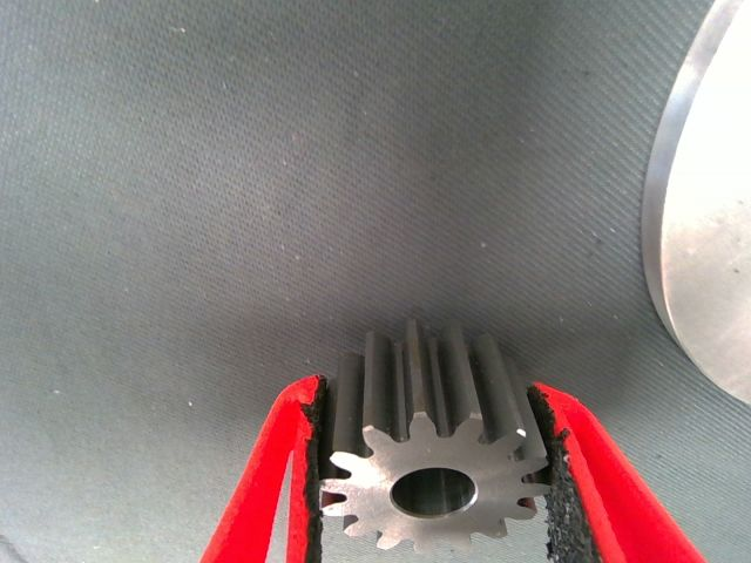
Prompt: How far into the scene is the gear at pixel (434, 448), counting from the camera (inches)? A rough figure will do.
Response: In this image, the depth of the gear at pixel (434, 448) is roughly 3 inches.

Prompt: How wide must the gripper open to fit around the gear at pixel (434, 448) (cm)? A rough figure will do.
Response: Side to side, the width of the gear at pixel (434, 448) is about 4 centimeters.

